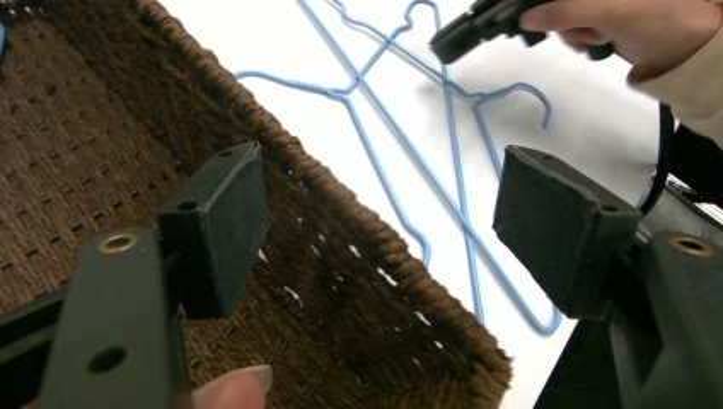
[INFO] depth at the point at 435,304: 10.8 cm
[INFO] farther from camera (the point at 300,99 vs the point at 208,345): the point at 300,99
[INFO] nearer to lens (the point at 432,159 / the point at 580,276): the point at 580,276
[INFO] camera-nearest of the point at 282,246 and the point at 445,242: the point at 282,246
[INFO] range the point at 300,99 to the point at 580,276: 26.6 cm
